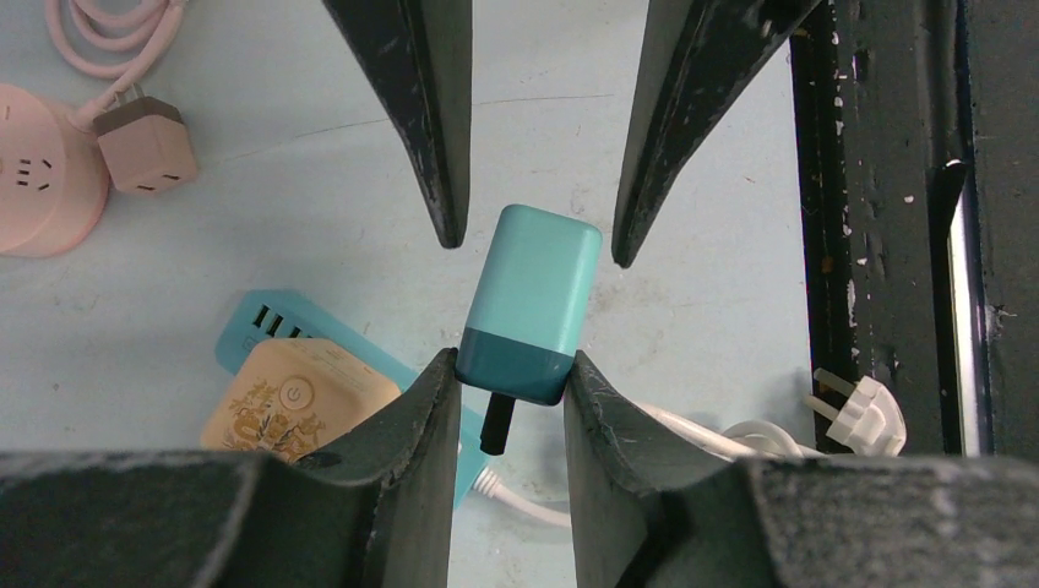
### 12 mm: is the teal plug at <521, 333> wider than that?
yes

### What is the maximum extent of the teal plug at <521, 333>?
61 mm

